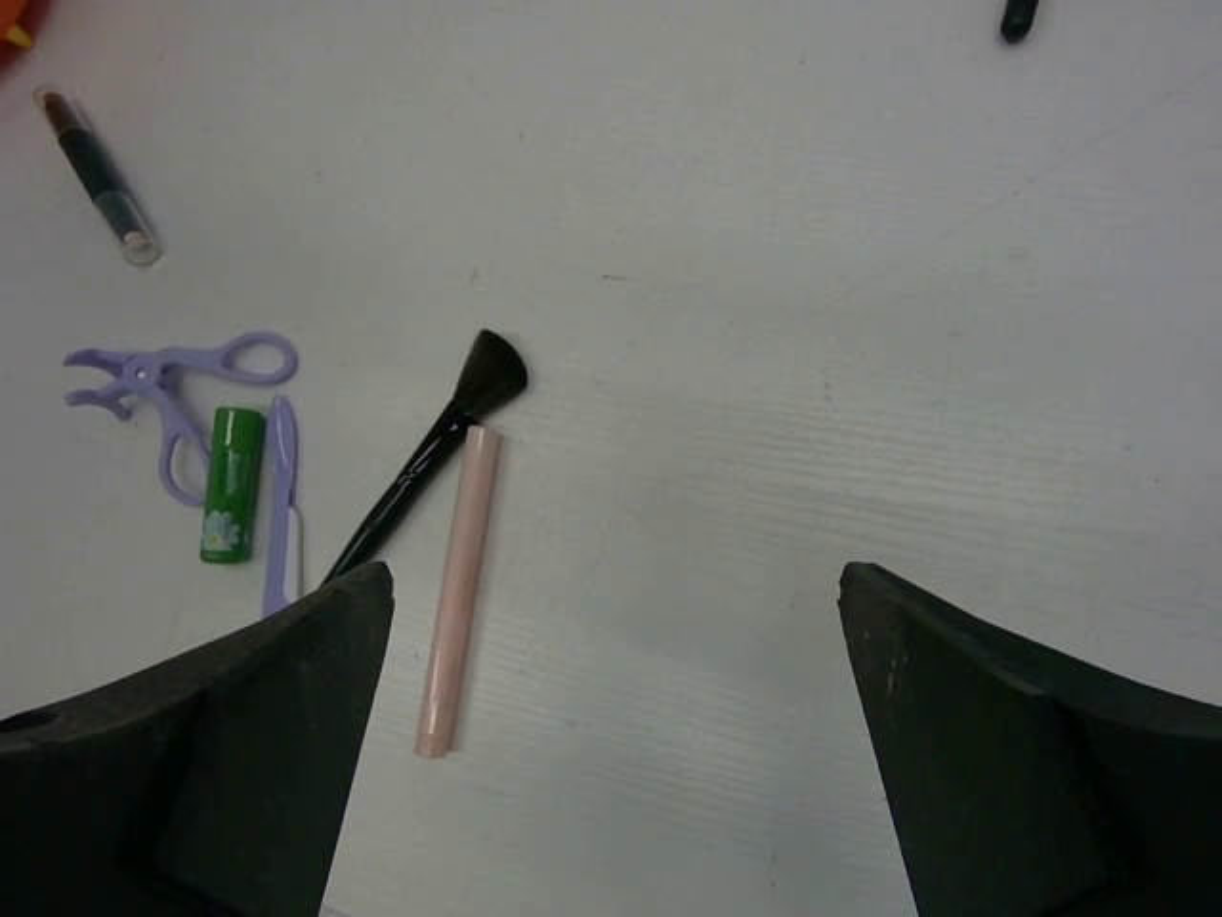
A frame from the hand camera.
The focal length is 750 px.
- the pale pink cylindrical stick at (461, 581) / the black brush at (493, 371) distance: 84 millimetres
- true length of the green tube: 65 millimetres
